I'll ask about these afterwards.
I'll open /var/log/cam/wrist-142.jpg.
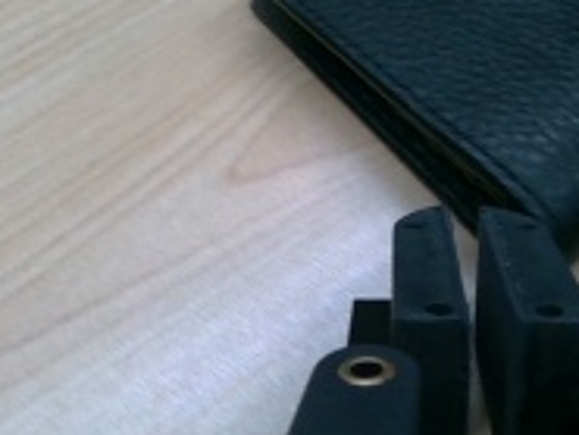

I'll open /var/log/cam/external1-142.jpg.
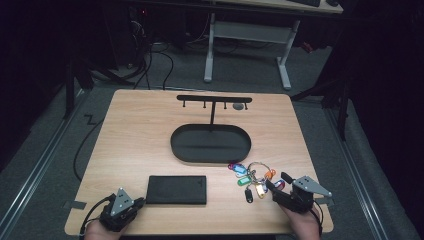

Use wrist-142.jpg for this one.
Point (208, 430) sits eleven centimetres from the camera.
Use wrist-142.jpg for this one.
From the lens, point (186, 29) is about sixteen centimetres away.
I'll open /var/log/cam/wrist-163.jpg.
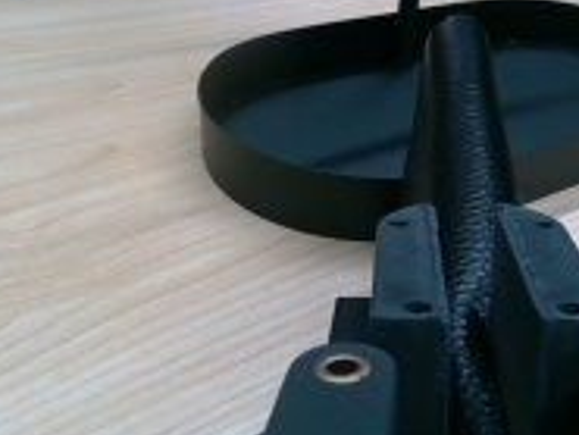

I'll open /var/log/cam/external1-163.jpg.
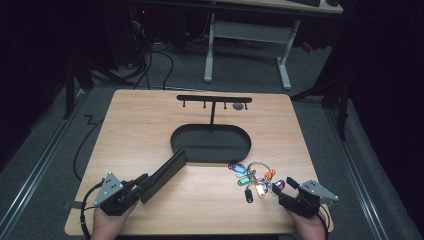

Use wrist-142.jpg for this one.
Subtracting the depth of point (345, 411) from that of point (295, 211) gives seven centimetres.
